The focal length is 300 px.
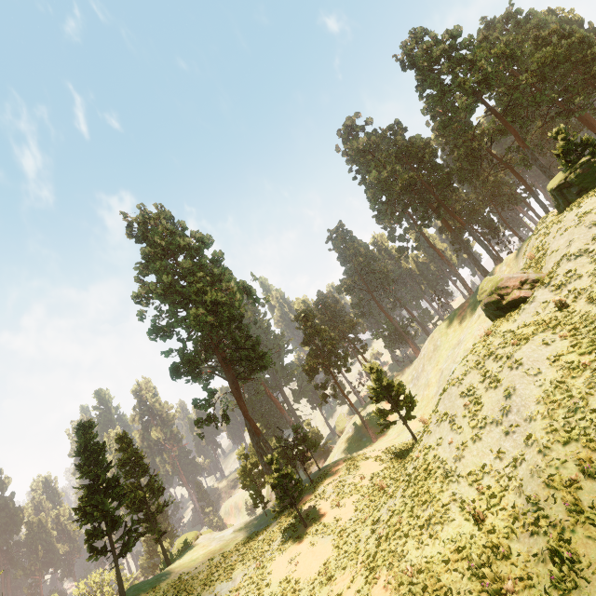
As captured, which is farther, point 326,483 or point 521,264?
point 521,264

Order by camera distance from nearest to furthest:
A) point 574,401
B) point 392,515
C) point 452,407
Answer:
point 574,401, point 392,515, point 452,407

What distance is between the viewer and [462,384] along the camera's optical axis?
18062mm

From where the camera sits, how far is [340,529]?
20.9 metres

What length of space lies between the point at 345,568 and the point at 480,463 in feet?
32.9

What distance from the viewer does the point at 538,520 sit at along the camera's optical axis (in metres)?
9.73

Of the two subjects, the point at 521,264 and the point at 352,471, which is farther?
the point at 521,264

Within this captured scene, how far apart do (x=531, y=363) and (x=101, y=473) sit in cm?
3852

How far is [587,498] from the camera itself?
9023mm

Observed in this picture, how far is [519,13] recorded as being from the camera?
5506 centimetres

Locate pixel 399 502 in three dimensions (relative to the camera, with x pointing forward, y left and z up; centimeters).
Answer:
(1681, -570, -1153)

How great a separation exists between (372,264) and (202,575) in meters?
59.9

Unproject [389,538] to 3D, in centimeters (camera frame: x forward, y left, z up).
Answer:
(1477, -455, -1193)

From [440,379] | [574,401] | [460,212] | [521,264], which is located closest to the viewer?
[574,401]

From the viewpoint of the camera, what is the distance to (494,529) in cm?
1105

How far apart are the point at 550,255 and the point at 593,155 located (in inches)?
431

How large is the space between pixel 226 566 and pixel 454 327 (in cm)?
4302

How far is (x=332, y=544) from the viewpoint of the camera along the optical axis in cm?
2008

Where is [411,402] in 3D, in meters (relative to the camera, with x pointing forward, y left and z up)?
(27.27, -10.35, -9.59)

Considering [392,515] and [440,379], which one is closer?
[392,515]

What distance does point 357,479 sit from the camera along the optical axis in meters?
27.3

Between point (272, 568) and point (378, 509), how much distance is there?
9.90 metres

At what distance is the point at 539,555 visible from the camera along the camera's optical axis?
913cm
